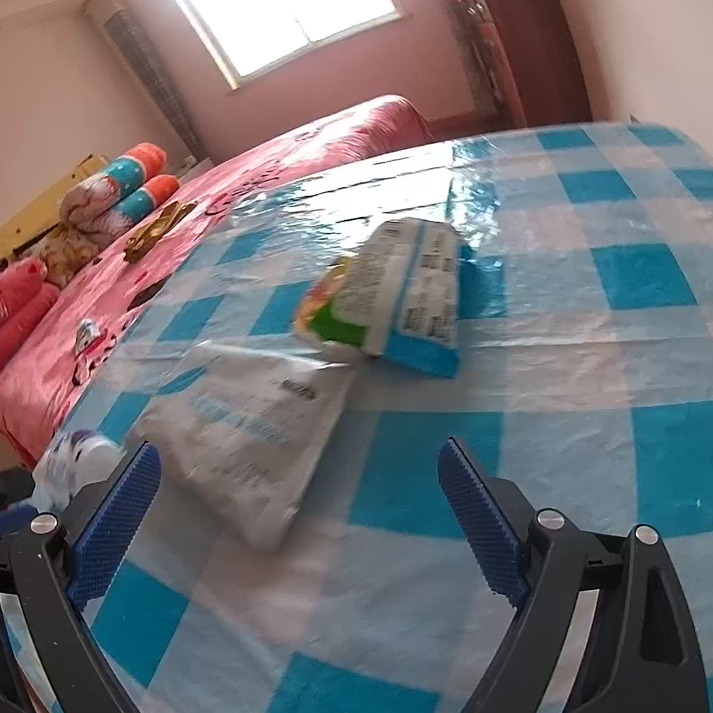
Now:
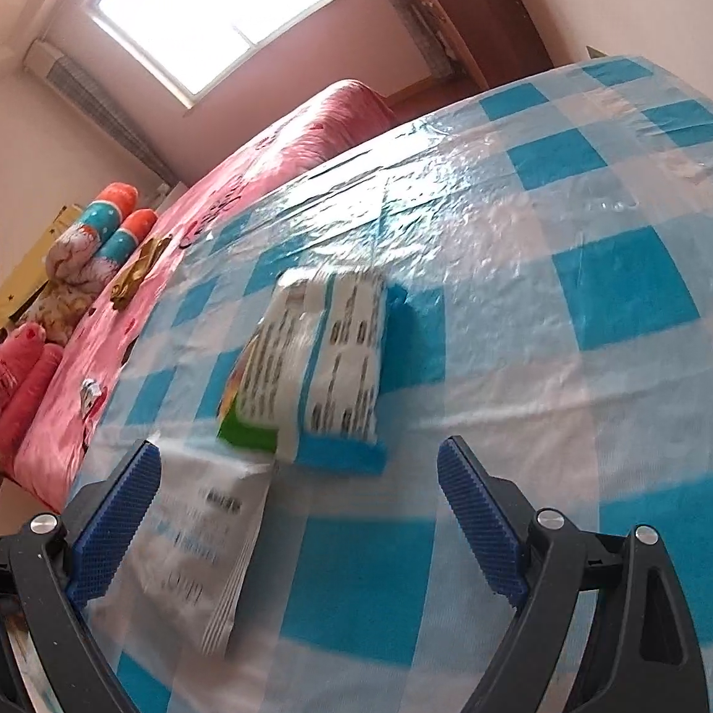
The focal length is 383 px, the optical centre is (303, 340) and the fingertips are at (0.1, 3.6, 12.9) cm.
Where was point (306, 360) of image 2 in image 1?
[402, 275]
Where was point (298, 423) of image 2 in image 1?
[391, 322]
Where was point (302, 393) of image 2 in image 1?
[397, 299]
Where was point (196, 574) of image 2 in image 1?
[260, 457]
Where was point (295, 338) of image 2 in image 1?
[392, 258]
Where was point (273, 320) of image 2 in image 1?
[371, 243]
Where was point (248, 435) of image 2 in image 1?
[339, 329]
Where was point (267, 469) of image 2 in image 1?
[350, 363]
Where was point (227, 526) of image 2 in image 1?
[301, 412]
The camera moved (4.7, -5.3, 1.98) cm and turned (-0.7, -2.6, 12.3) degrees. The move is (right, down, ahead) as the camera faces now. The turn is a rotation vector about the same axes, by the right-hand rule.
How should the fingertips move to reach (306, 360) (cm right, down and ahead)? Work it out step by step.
Same point in image 1: (402, 275)
Lens distortion: small
Without the rotation = (402, 275) rotated by (0.7, 2.6, -12.3) degrees = (404, 248)
Shift in y = 248 - 360 = -112 px
Pixels from centre = 248 - 340 = -92 px
Depth = (focal length × move down - pixels from centre × move ahead) / shift = (383 × (-5.3) - (-92) × 1.98) / (-112) = (-2029.9 - (-182.16)) / (-112) = -1847.74 / (-112) = 16.5 cm
Right of the camera = (x - centre x) × depth / focal length = (306 - 303) × 16.5 / 383 = 0.1 cm
Down from the camera = (y - centre y) × depth / focal length = (360 - 340) × 16.5 / 383 = 0.9 cm
From the fingertips = (right, down, depth) - fingertips = (0.1, 0.9, 16.5) - (0.1, 3.6, 12.9) = (0.0, -2.7, 3.6) cm
Would the fingertips close on that exact spot? no
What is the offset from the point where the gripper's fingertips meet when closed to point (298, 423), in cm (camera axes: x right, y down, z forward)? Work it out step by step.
Same point in image 1: (391, 322)
Lens distortion: small
Without the rotation = (391, 322) rotated by (0.7, 2.6, -12.3) degrees = (403, 297)
Shift in y = 297 - 423 = -126 px
Pixels from centre = 297 - 340 = -43 px
Depth = (focal length × move down - pixels from centre × move ahead) / shift = (383 × (-5.3) - (-43) × 1.98) / (-126) = (-2029.9 - (-85.14)) / (-126) = -1944.76 / (-126) = 15.4 cm
Right of the camera = (x - centre x) × depth / focal length = (298 - 303) × 15.4 / 383 = -0.2 cm
Down from the camera = (y - centre y) × depth / focal length = (423 - 340) × 15.4 / 383 = 3.3 cm
From the fingertips = (right, down, depth) - fingertips = (-0.2, 3.3, 15.4) - (0.1, 3.6, 12.9) = (-0.3, -0.3, 2.5) cm
Would the fingertips close on that exact spot? no
